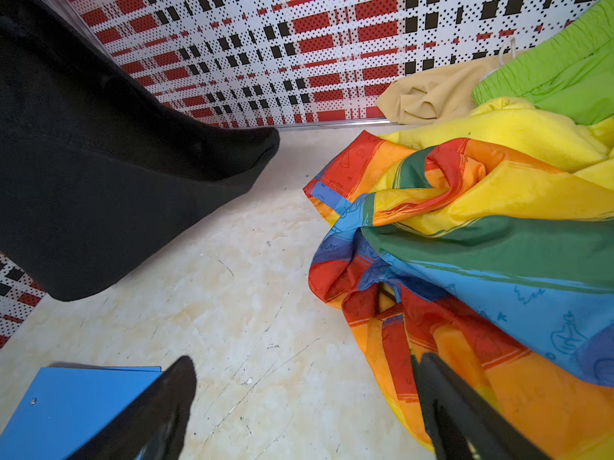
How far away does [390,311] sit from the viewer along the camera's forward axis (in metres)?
0.250

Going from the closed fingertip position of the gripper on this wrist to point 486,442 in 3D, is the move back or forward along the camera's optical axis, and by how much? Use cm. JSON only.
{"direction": "back", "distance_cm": 3.5}

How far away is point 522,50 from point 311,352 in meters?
0.537

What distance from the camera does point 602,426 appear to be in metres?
0.162

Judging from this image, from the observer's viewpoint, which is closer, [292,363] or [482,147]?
[482,147]

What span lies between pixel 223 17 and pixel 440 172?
50.5 cm

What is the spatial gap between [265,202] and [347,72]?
0.297 m

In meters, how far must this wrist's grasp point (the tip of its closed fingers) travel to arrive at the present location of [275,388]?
0.249

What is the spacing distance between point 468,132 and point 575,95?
6.41 inches

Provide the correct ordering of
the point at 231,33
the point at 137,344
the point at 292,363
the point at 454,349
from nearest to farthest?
the point at 454,349 < the point at 292,363 < the point at 137,344 < the point at 231,33

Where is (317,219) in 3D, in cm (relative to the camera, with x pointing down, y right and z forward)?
(-1.7, 1.7, 42.6)

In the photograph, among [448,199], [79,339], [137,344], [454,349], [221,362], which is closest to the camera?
[454,349]

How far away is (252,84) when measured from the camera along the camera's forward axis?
59.2cm

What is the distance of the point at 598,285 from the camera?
14.6 cm

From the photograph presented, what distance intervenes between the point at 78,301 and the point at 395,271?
0.565 m

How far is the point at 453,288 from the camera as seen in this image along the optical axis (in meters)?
0.184

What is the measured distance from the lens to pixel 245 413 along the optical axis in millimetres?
302

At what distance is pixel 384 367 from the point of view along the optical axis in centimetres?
23.4

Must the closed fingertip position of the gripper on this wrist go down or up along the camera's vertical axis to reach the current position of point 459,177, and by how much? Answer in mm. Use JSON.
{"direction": "up", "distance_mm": 89}

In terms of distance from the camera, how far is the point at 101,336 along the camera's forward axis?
42.2 cm

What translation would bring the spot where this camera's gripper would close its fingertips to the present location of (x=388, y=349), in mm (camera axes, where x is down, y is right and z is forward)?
(52, 73, 138)

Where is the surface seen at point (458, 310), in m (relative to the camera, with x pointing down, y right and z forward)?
(0.056, 0.113, 0.193)

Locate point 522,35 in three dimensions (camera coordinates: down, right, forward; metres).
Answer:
(-0.282, 0.334, 0.388)

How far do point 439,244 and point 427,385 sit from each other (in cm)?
13.7

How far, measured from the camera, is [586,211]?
0.577 ft

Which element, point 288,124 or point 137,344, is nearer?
point 137,344
